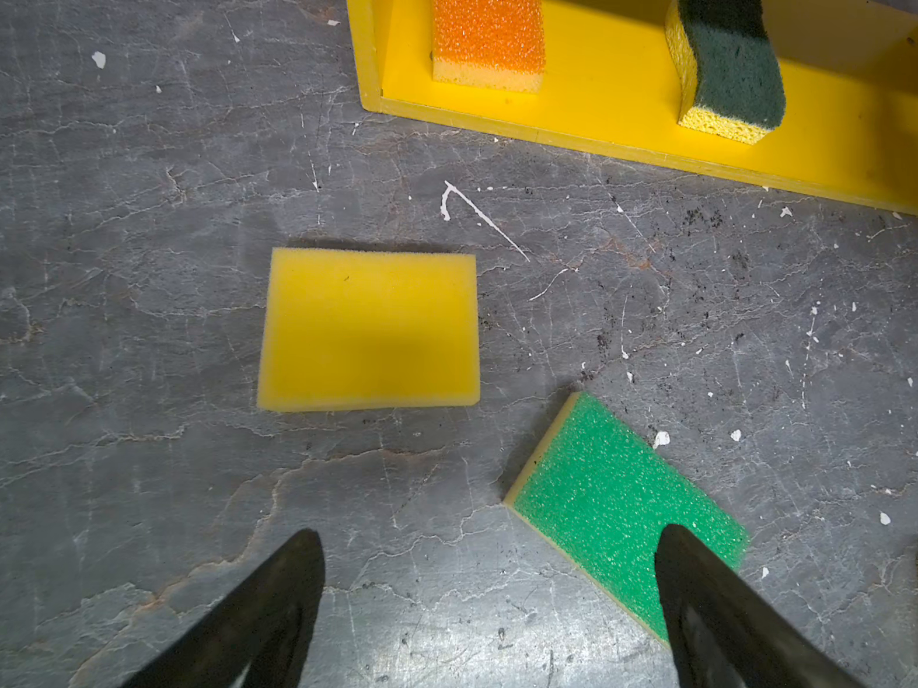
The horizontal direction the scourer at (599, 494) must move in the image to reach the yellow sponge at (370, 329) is left.
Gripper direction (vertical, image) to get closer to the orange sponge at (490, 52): up.
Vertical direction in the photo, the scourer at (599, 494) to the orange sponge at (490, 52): up.
